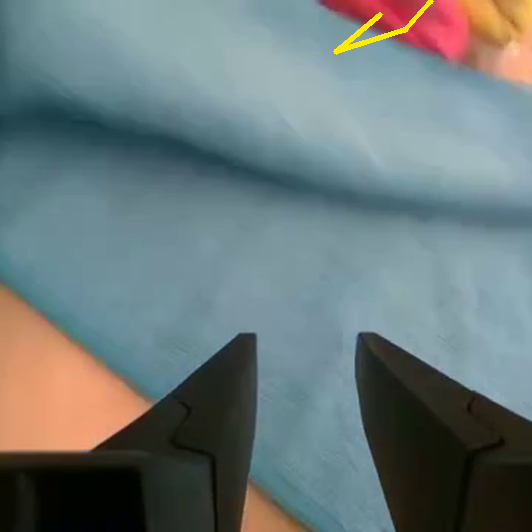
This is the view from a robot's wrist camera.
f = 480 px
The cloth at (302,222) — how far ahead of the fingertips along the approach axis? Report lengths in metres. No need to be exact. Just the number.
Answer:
0.09
